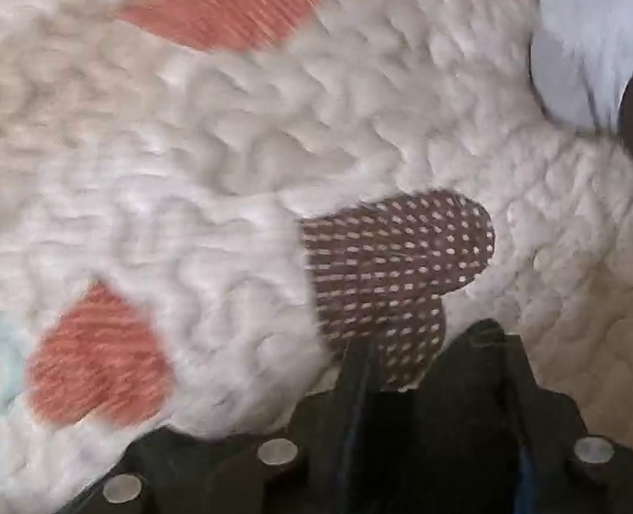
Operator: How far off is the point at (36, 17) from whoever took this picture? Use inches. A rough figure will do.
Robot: approximately 9 in
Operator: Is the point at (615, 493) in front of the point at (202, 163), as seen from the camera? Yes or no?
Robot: yes
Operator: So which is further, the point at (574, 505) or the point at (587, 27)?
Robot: the point at (587, 27)
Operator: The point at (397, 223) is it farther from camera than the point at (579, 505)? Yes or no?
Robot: yes
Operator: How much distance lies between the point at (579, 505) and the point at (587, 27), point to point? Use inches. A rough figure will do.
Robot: approximately 9 in
